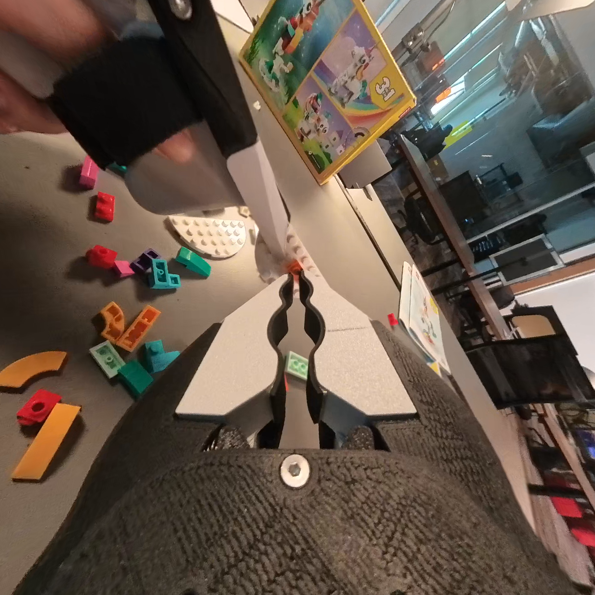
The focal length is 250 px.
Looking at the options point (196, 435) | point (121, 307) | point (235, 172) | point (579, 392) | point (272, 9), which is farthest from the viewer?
point (579, 392)

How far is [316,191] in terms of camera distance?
1.141ft

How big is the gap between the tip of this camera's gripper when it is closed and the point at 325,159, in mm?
258

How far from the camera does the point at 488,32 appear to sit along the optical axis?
13.537 ft

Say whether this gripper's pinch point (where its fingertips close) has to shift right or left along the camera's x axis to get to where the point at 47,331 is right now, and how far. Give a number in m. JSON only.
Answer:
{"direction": "left", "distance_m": 0.109}

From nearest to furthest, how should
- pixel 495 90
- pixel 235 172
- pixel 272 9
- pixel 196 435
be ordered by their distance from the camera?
pixel 196 435 → pixel 235 172 → pixel 272 9 → pixel 495 90

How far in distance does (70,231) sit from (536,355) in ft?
7.234

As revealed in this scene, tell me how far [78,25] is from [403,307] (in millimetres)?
413

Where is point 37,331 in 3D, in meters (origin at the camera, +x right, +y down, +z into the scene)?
(-0.111, 0.015, 0.106)

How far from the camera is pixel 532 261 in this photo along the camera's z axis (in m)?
1.601

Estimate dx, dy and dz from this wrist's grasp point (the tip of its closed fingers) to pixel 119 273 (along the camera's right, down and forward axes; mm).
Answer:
(-95, 1, -20)

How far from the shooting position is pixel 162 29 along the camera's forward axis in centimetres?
6.9

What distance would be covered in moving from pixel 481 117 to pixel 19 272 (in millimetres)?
6500

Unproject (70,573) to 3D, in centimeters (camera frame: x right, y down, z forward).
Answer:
(-3.5, 4.3, 3.9)

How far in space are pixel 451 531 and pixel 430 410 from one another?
0.087ft

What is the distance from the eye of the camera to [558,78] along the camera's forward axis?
12.430 feet

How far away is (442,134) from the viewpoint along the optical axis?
466.6 cm

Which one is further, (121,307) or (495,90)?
(495,90)

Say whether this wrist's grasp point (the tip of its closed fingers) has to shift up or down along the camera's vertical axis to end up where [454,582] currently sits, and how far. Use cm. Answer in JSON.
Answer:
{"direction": "down", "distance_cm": 5.6}

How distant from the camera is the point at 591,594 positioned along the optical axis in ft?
8.198

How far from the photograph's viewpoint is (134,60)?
2.85 inches

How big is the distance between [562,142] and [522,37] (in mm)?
1771

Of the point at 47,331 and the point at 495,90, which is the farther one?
the point at 495,90

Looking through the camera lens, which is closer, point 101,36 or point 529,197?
point 101,36

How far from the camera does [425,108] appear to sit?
4.801m

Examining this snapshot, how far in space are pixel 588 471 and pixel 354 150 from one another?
3578mm

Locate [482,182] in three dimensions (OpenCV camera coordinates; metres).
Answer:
(3.590, -2.220, 4.840)
